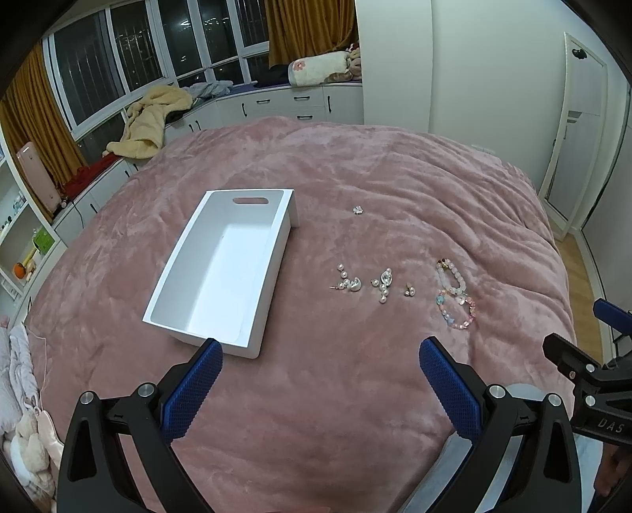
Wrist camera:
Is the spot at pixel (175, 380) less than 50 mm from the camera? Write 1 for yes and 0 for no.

0

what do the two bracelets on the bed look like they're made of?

They look like strings of small beads in mixed pale colors.

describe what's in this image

A bedroom seen from above a bed with a pink fluffy cover, holding a white tray and some small jewelry, with black gripper arms with blue pads in the foreground and windows, low white cabinets and a mirror behind.

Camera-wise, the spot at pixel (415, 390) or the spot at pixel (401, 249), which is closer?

The spot at pixel (415, 390) is nearer the lens.

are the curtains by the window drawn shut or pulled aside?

They're pulled aside, leaving much of the window uncovered.

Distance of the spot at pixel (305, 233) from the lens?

It's about 488 mm away.

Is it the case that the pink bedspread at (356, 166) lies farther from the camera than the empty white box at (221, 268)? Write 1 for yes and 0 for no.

1

